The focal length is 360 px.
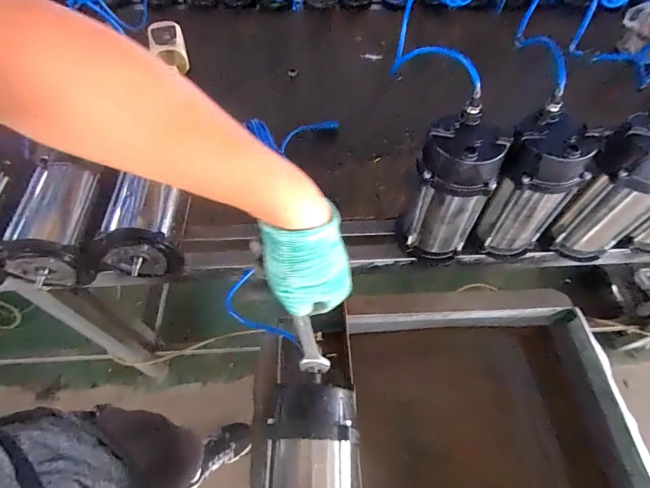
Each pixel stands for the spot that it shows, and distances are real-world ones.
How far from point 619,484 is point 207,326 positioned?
124.7 centimetres

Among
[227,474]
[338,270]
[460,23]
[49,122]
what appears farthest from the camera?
[460,23]

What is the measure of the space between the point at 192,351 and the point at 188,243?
0.629 metres

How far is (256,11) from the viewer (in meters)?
1.238

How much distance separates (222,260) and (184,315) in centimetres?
79.8

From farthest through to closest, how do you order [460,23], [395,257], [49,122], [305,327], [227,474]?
[460,23], [227,474], [395,257], [305,327], [49,122]

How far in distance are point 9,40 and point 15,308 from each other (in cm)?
155.0

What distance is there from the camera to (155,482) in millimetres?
494

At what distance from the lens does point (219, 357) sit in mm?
1318

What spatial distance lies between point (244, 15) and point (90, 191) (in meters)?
0.927

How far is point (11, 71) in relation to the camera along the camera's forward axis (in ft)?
0.714

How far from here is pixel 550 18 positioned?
1239 mm

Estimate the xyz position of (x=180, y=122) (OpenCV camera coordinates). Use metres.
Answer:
(-0.097, -0.081, 0.240)

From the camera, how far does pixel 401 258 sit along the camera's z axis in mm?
702

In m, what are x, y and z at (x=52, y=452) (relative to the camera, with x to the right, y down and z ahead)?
(-0.280, 0.214, 0.369)

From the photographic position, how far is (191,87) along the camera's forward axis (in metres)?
0.252

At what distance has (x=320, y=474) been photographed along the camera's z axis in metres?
0.415

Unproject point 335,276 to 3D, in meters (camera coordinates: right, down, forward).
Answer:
(0.009, 0.028, 0.308)

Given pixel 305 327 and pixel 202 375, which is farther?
pixel 202 375

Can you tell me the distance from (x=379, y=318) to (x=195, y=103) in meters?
0.508

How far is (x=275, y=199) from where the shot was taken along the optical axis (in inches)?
10.25

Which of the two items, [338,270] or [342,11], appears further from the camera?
[342,11]

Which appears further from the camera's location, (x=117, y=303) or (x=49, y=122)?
(x=117, y=303)
